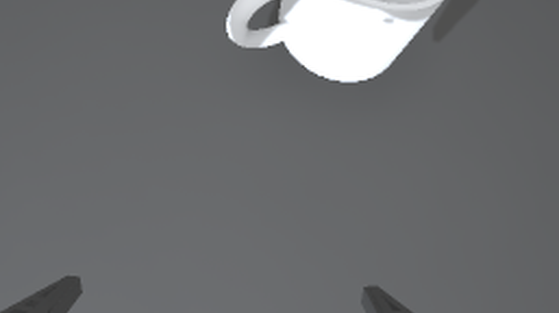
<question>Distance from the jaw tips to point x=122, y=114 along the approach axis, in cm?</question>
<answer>Approximately 11.5 cm</answer>
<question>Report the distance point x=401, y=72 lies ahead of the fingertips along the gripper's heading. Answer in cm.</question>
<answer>Approximately 12.8 cm</answer>
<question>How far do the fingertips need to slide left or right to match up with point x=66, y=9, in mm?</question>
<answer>117 mm to the left</answer>
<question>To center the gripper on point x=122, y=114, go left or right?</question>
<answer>Left</answer>
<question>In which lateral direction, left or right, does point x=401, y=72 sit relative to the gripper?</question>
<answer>Right</answer>
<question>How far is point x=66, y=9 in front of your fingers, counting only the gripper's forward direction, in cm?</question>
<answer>Approximately 14.2 cm</answer>
